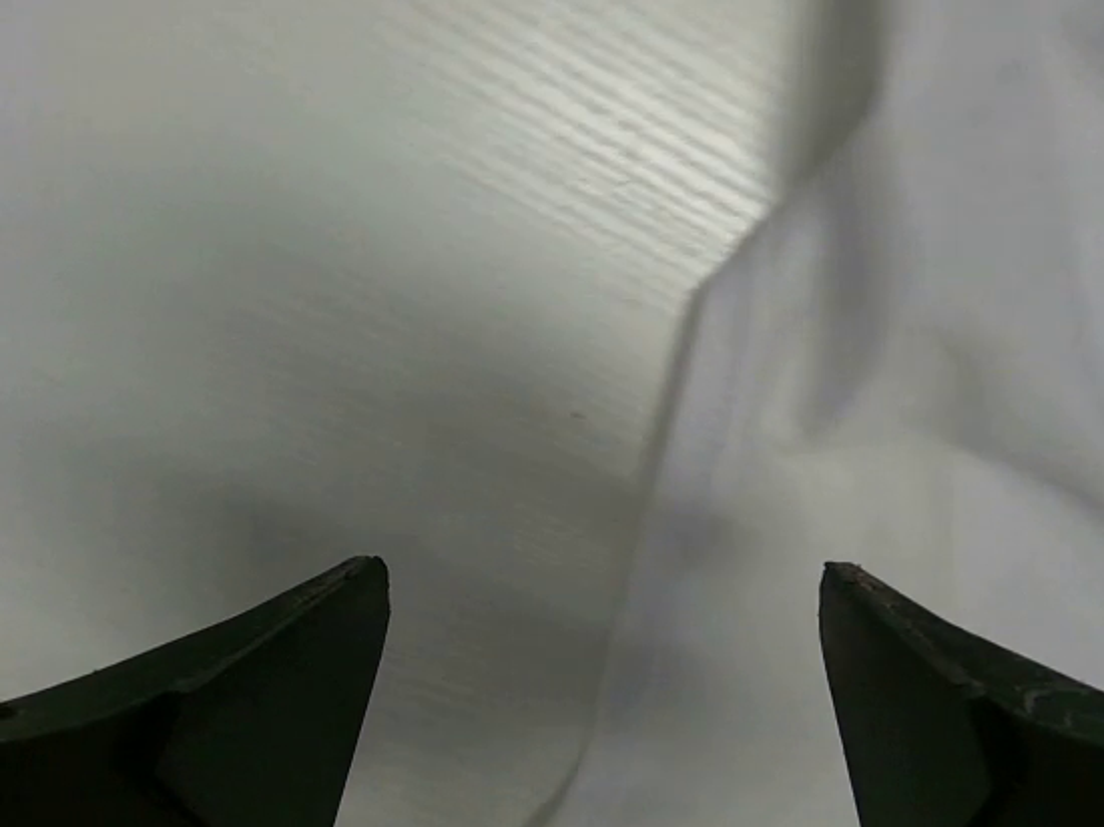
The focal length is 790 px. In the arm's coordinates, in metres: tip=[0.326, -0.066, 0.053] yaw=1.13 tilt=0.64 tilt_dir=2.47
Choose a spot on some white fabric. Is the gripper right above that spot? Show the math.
White fabric: at (984, 372)
Going straight down, the gripper lands at: (577, 512)
Offset right in the picture ~ 0.100 m
Offset up in the picture ~ 0.032 m
Picture right, in the arm's axes = (cos(yaw), sin(yaw)) = (cos(1.13), sin(1.13)) = (0.427, 0.904)
Picture up, in the arm's axes = (-sin(yaw), cos(yaw)) = (-0.904, 0.427)
Move = offset right * picture right + offset up * picture up = 0.100 * (0.427, 0.904) + 0.032 * (-0.904, 0.427) = (0.014, 0.104) m
Target = tip + move = (0.326, -0.066) + (0.014, 0.104) = (0.340, 0.038) m
Length of the move = sqrt(0.014**2 + 0.104**2) = 0.105 m
Lined up (within 0.02 m)? 0.105 >= 0.02, so no
